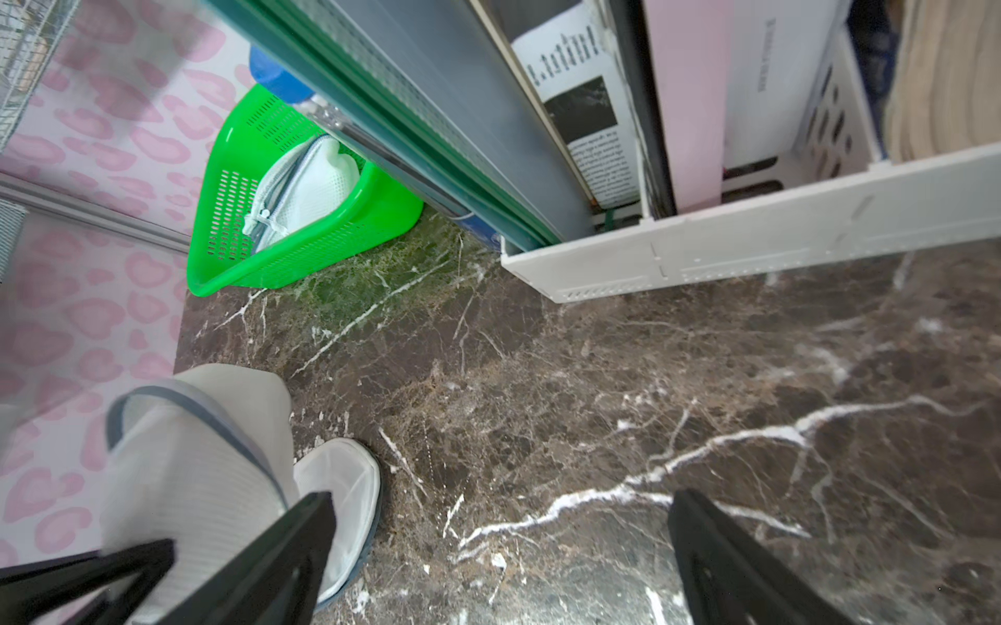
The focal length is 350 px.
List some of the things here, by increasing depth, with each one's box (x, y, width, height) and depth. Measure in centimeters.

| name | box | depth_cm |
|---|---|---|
| pink book | [643, 0, 91, 213] | 9.8 |
| gray binder | [327, 0, 266, 241] | 12.5 |
| white plastic basket | [502, 29, 499, 274] | 14.0 |
| white book | [724, 0, 126, 168] | 15.2 |
| white mesh pouch | [245, 135, 115, 117] | 43.4 |
| green plastic basket | [187, 85, 236, 211] | 51.2 |

